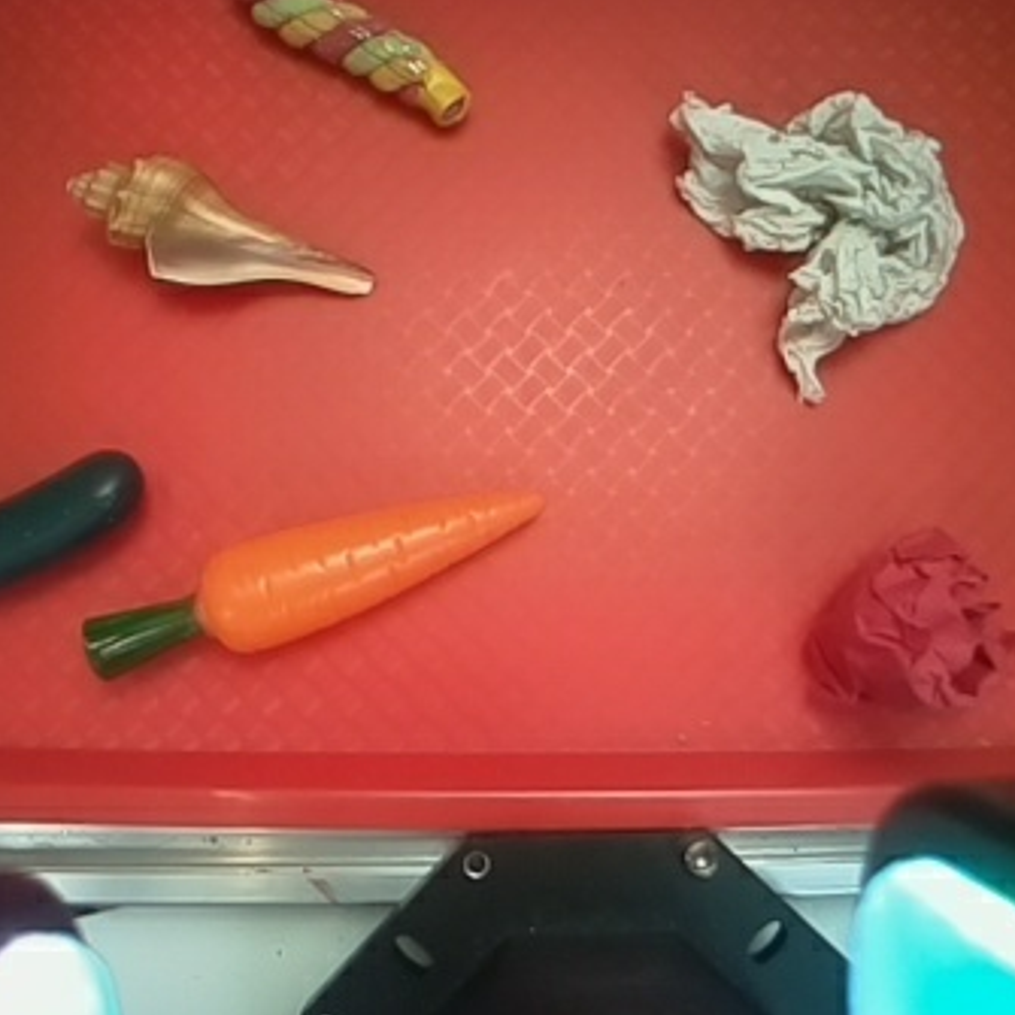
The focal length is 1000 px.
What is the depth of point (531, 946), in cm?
25.5
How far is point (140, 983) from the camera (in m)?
0.278
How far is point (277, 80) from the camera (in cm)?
29.1
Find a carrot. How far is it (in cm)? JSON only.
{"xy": [280, 589], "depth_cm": 26.3}
